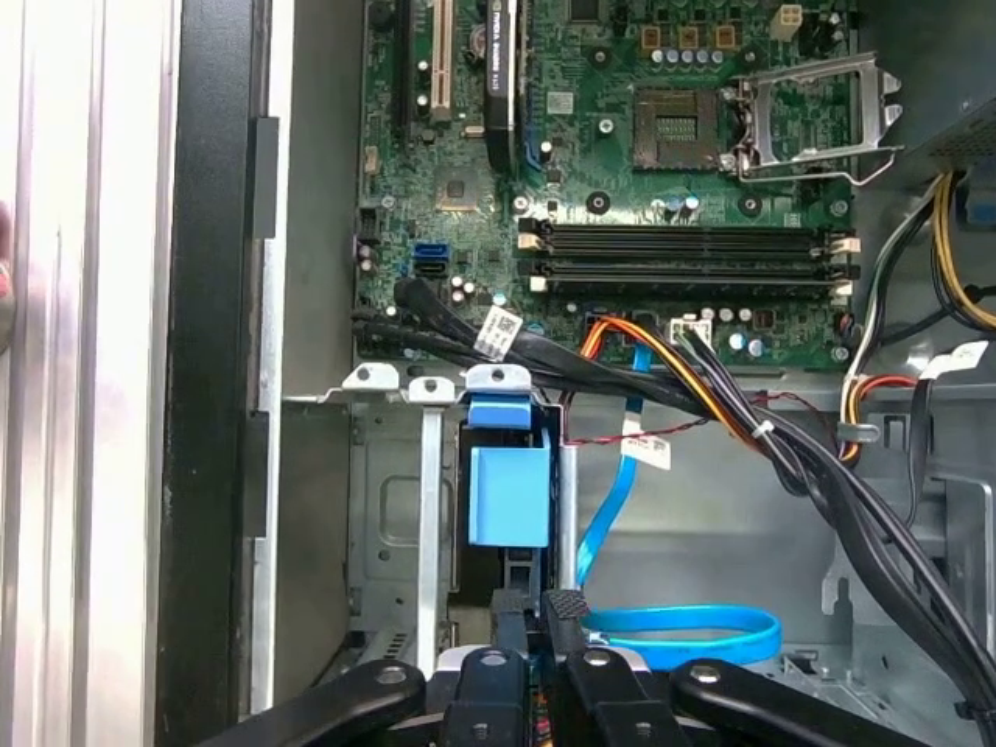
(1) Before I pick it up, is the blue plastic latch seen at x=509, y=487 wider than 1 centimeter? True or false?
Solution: true
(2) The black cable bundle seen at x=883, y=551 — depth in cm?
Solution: about 20.2 centimeters
